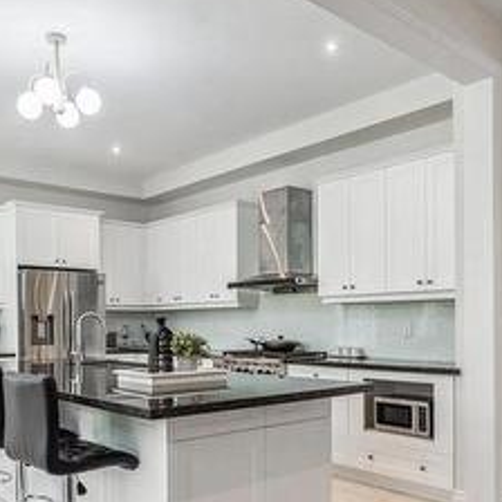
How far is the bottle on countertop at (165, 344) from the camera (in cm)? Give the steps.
Edges: (164, 317), (163, 371)
Actual size ≈ 25.4 cm
Size in pixels = √((164 − 163)² + (371 − 317)²) = 54 px
Focal length ≈ 570 px
Depth = focal length × actual size ÷ size in pixels = 570 × 25.4 ÷ 54 = 268.1 cm
